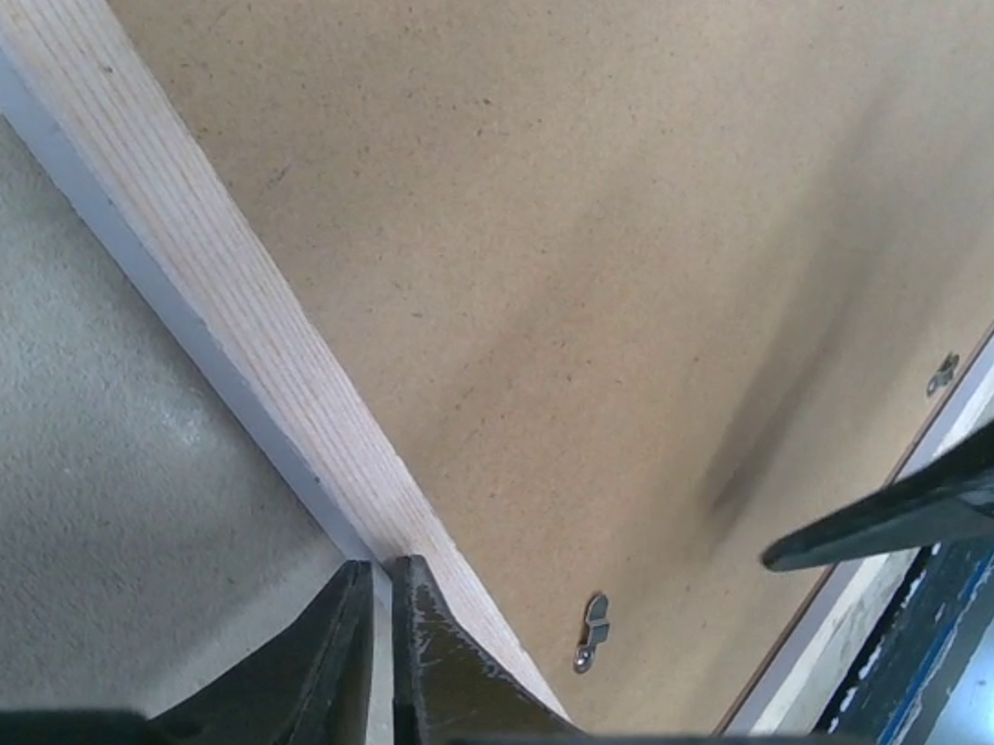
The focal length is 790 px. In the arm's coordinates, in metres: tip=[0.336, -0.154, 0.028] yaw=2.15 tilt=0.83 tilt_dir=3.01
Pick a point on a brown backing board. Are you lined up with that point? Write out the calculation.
Brown backing board: at (637, 215)
Where the gripper would land, going straight down: (343, 550)
Offset right in the image ≈ 0.075 m
Offset up in the image ≈ 0.068 m
Image right, in the arm's axes = (cos(yaw), sin(yaw)) = (cos(2.15), sin(2.15)) = (-0.547, 0.837)
Image up, in the arm's axes = (-sin(yaw), cos(yaw)) = (-0.837, -0.547)
Move = offset right * image right + offset up * image up = 0.075 * (-0.547, 0.837) + 0.068 * (-0.837, -0.547) = (-0.098, 0.026) m
Goal = tip + move = (0.336, -0.154) + (-0.098, 0.026) = (0.238, -0.128) m
Distance to move = sqrt((-0.098)^2 + 0.026^2) = 0.101 m
Lined up (within 0.02 m)? 0.101 >= 0.02, so no
